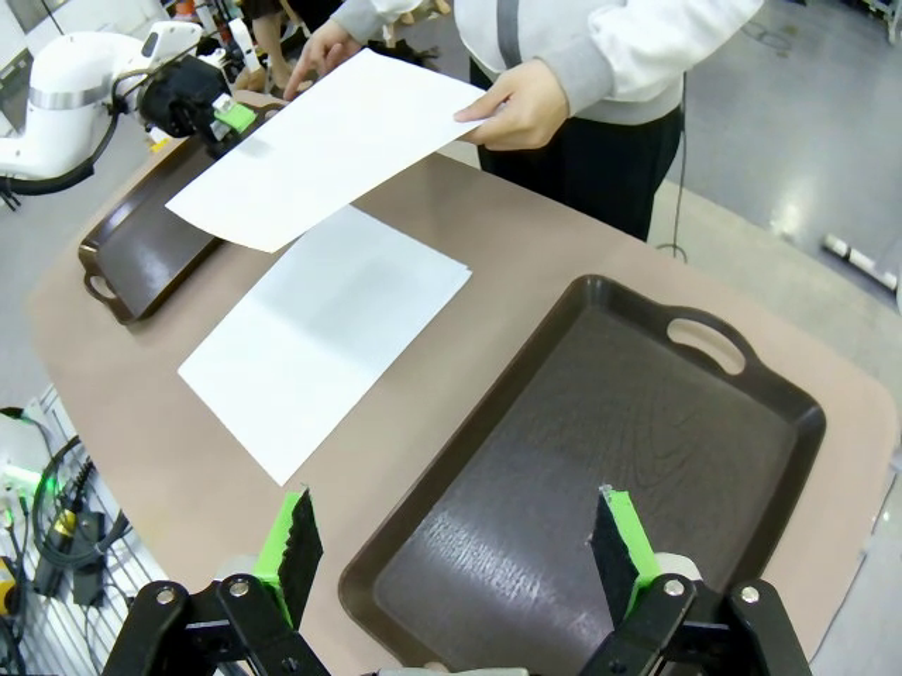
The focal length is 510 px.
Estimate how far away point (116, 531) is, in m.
0.569
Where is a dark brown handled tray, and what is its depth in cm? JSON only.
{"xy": [477, 576], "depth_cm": 39.5}
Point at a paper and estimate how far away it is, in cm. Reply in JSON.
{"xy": [327, 320], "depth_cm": 54.2}
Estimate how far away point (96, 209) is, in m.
2.308
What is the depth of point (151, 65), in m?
0.409
